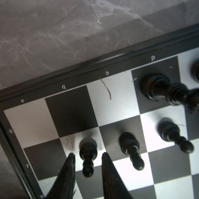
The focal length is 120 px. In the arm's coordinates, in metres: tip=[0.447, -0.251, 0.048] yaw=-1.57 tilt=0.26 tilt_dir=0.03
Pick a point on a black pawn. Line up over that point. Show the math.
Black pawn: pixel (88, 159)
Spot straight below the gripper: (88, 160)
Gap right in the picture ≈ 0.000 m
Gap up in the picture ≈ 0.002 m
Picture right, in the arm's axes = (cos(yaw), sin(yaw)) = (cos(-1.57), sin(-1.57)) = (0.001, -1.000)
Picture up, in the arm's axes = (-sin(yaw), cos(yaw)) = (1.000, 0.001)
Move = gap right × picture right + gap up × picture up = 0.000 × (0.001, -1.000) + 0.002 × (1.000, 0.001) = (0.002, 0.000) m
New position = tip + move = (0.447, -0.251) + (0.002, 0.000) = (0.449, -0.251) m
Length of the move = √(0.002² + 0.000²) = 0.002 m
Lined up already (within 0.02 m)? 0.002 < 0.02, so yes
